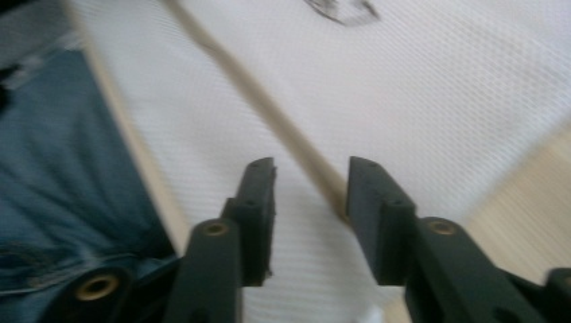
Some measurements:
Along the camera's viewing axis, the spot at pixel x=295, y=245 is 14 centimeters out.
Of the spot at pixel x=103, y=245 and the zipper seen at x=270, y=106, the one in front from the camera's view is the zipper seen at x=270, y=106.
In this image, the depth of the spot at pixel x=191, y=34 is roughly 20 centimeters.
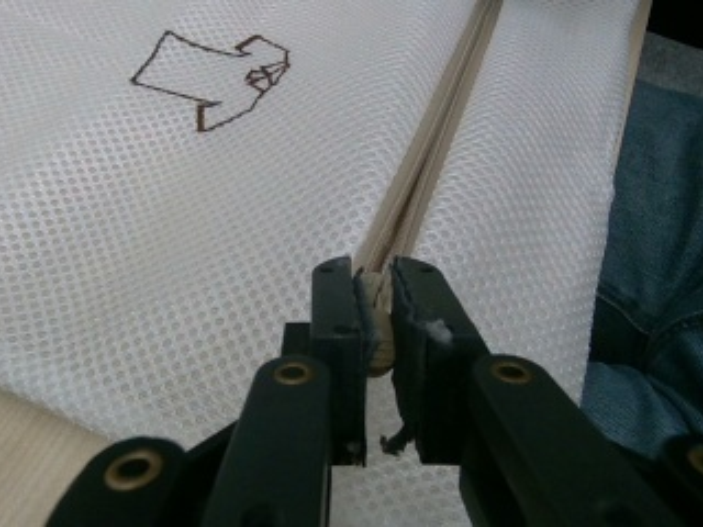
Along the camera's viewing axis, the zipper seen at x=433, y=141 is 21 centimeters out.
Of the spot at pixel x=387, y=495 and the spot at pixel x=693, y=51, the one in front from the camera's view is the spot at pixel x=387, y=495.
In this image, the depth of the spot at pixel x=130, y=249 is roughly 17 centimeters.
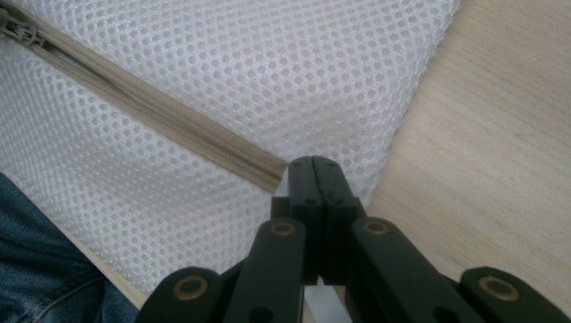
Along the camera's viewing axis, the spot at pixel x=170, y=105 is 12 centimeters out.
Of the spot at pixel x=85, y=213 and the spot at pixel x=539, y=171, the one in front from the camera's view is the spot at pixel x=539, y=171.
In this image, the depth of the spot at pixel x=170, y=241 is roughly 12 centimeters.
